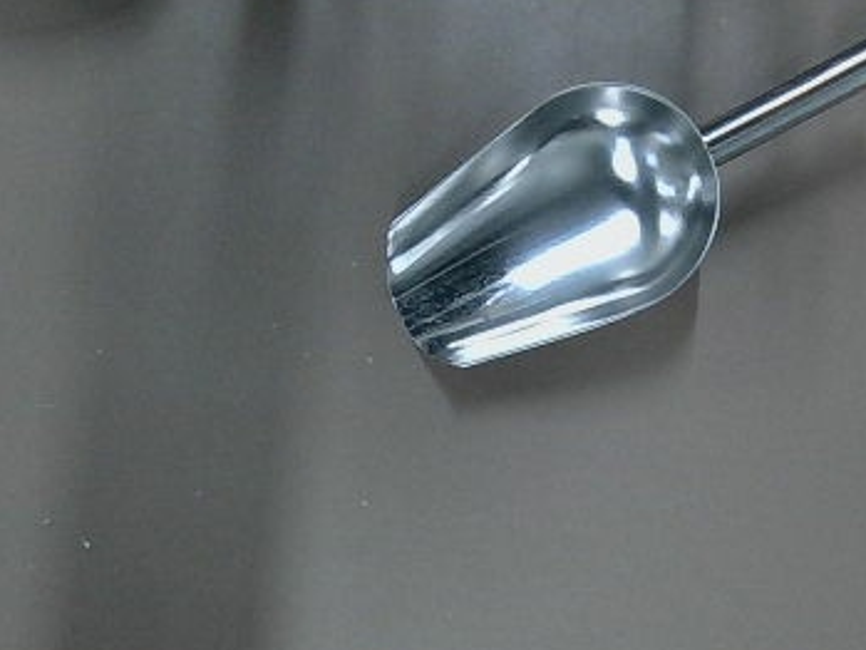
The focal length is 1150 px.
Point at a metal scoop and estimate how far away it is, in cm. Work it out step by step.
Pixel: (581, 214)
Edges: (589, 84), (703, 256)
Size in the image = √((703 − 589)² + (256 − 84)²) = 206 px
Physical size ≈ 8.6 cm
Distance = focal length × physical size ÷ size in the image = 1150 × 8.6 ÷ 206 = 48.0 cm
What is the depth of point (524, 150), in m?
0.48
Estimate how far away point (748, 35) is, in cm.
52.9
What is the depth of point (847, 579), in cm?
51.2
